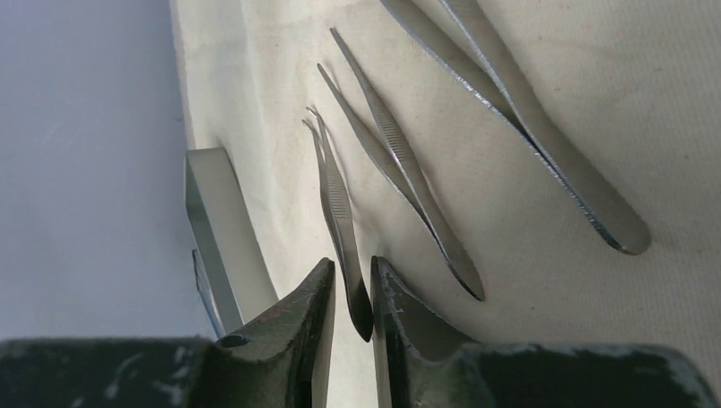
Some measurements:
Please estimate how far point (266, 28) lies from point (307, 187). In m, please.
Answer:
0.079m
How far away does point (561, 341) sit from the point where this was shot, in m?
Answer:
0.084m
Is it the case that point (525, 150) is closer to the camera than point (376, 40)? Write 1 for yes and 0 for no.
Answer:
1
